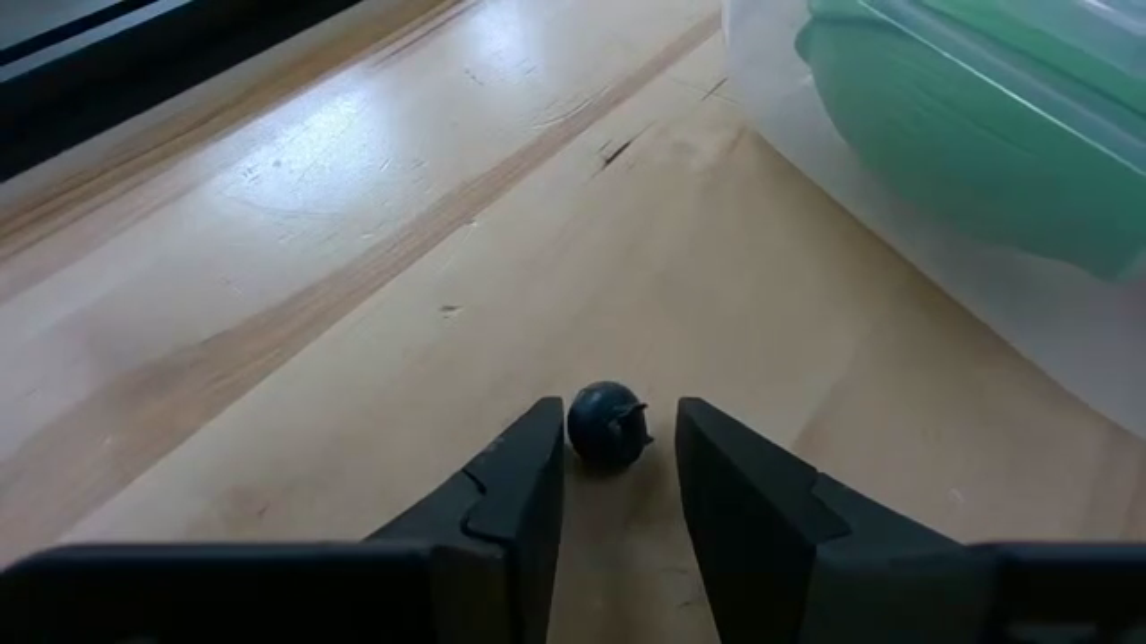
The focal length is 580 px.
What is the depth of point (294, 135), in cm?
15.7
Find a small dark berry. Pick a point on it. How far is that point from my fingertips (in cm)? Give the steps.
Where the fingertips would meet: pixel (630, 428), depth ≈ 11.0 cm
Small dark berry: pixel (609, 426), depth ≈ 10.5 cm
Forward = object depth - fingertip depth = 10.5 - 11.0 = -0.5 cm
Right of the fingertips ≈ -0.4 cm
Down from the fingertips ≈ -0.1 cm
Straight-line distance = √(forward² + right² + down²) = √((-0.5)² + (-0.4)² + (-0.1)²) = 0.6 cm
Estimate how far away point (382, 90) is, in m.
0.167
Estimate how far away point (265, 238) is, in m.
0.138
